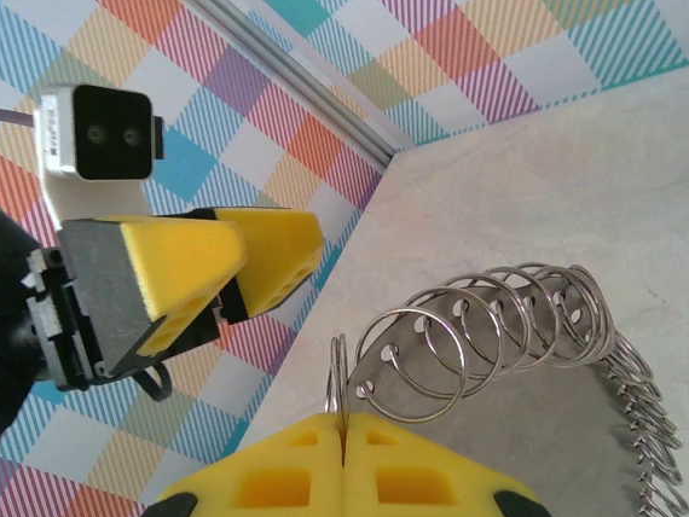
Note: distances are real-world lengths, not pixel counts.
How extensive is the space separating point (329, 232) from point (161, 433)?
440mm

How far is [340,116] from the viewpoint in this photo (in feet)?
2.837

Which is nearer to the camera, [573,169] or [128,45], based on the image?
[573,169]

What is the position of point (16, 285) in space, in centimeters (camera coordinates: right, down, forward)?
(-16.7, 1.4, 23.7)

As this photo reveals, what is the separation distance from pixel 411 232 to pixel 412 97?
0.737 feet

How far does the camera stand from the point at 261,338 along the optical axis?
81.7 centimetres

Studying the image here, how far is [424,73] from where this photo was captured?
69.0cm

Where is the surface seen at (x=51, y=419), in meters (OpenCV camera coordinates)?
(-0.414, 0.228, 0.655)

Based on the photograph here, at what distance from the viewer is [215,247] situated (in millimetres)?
161

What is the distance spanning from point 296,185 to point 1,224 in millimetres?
626

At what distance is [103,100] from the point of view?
0.210 metres

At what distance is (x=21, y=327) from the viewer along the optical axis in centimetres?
24.1

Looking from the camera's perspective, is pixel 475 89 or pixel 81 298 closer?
pixel 81 298

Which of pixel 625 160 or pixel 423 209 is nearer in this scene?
pixel 625 160

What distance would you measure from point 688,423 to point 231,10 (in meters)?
0.788

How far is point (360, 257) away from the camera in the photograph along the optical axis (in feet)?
2.493

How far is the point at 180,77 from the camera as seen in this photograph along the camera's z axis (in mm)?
745

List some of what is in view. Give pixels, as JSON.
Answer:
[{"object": "keyring", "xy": [522, 332]}]
